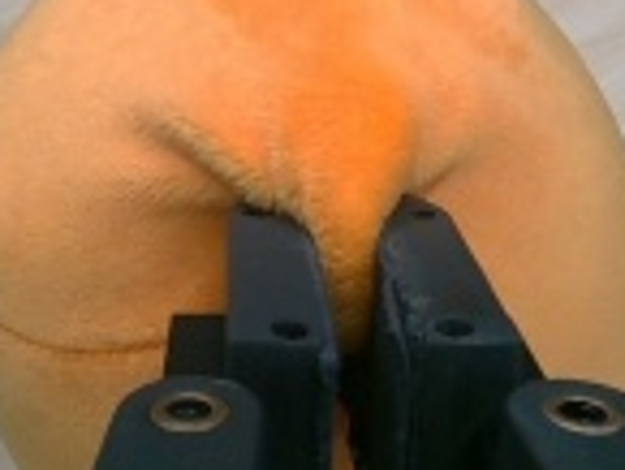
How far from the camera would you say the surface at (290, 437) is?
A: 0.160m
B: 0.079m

B

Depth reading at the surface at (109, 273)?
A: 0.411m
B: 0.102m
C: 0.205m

B

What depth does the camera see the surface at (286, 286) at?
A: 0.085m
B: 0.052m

A

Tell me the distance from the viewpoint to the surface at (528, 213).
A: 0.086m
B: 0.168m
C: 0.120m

C

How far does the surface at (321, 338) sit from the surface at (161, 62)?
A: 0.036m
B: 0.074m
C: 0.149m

A

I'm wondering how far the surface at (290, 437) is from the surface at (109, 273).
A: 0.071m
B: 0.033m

B

